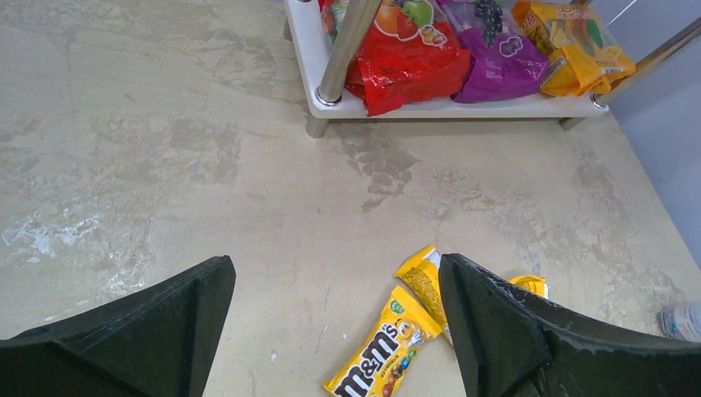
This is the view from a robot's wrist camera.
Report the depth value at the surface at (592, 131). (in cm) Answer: about 64.2 centimeters
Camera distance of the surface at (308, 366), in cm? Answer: about 33.2 centimeters
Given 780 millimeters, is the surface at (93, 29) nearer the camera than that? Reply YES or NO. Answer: YES
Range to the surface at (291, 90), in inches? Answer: about 18.2 inches
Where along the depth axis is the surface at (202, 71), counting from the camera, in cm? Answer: about 43.3 centimeters
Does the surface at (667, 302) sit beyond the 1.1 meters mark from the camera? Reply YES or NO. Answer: NO
